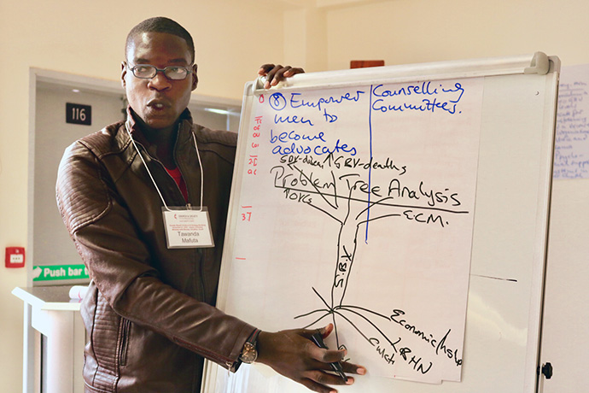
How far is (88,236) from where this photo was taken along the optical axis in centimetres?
130

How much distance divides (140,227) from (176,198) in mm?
120

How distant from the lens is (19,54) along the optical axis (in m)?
2.93

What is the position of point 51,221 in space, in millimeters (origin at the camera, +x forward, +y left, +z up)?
(3316, 1423, -148)

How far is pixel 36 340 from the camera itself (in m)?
2.63

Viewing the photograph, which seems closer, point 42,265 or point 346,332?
point 346,332

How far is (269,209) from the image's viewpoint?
145 cm

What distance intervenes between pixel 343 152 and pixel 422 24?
8.66ft

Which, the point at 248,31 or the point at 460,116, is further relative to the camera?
the point at 248,31

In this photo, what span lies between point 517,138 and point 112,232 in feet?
3.00

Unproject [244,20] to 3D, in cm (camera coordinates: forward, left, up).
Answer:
(404, 36, 125)

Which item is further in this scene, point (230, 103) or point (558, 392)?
point (230, 103)

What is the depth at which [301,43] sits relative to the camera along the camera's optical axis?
4.11 meters

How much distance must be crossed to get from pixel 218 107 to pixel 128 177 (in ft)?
8.69

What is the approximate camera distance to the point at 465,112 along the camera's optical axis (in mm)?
1237

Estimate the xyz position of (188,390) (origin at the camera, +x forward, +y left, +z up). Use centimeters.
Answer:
(144, 27, -50)

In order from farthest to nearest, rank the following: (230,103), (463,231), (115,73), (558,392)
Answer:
(230,103)
(115,73)
(558,392)
(463,231)

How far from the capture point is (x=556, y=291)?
2.80 metres

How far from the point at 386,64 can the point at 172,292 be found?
286 cm

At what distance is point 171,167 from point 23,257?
1.83 m

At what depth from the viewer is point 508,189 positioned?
3.81 ft

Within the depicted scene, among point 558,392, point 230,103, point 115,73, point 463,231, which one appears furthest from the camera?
point 230,103

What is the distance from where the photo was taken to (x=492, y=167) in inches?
46.9
